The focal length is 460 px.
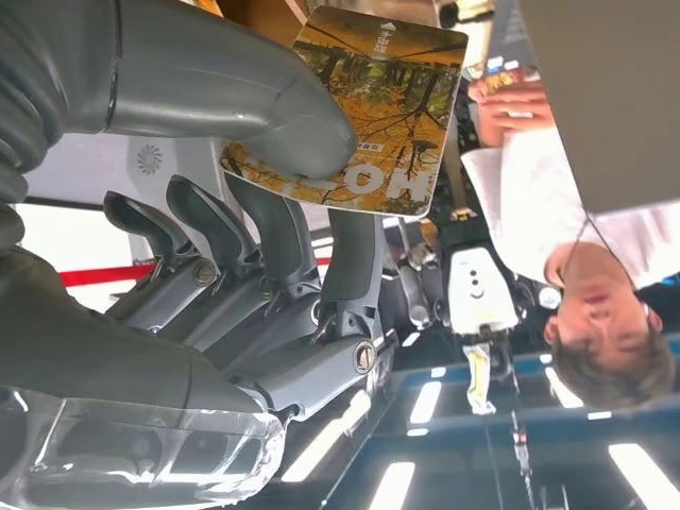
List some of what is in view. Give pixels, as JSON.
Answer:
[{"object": "room key card", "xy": [355, 111]}]

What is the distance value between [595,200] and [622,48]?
121mm

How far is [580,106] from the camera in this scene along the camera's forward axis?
31.3cm

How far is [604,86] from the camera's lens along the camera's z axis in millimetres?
313

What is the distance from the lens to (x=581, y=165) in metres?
0.297

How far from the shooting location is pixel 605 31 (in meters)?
0.328

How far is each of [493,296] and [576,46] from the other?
5.703 ft

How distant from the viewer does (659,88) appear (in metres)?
0.299

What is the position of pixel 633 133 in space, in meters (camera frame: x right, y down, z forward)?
(0.188, -0.078, 0.293)

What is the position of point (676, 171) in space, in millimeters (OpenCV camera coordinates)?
(202, -50, 274)

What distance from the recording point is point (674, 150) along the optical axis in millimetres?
280

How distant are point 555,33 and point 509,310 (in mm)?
1763

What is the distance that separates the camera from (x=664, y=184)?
0.898 ft

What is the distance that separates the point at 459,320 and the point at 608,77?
5.790 ft

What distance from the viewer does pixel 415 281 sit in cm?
231.0
